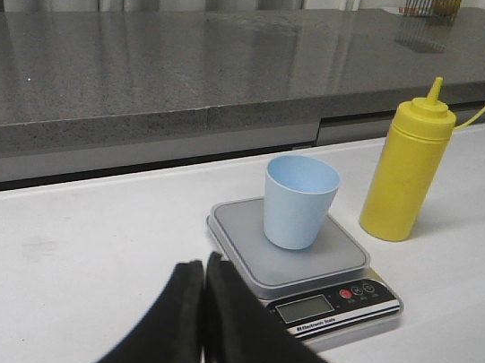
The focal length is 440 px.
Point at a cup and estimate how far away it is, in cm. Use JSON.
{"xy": [298, 203], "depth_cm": 42.7}
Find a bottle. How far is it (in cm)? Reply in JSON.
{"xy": [406, 168], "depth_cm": 49.6}
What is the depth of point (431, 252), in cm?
54.3
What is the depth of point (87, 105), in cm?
61.2
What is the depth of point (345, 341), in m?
0.420
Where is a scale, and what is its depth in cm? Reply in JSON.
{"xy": [310, 272], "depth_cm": 44.9}
